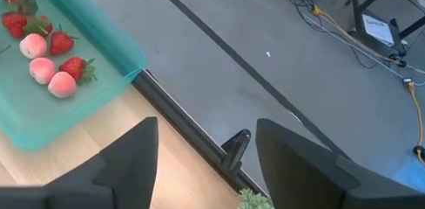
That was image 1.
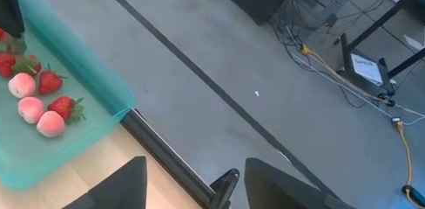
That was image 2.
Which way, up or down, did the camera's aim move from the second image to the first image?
down
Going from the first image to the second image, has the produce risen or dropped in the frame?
dropped
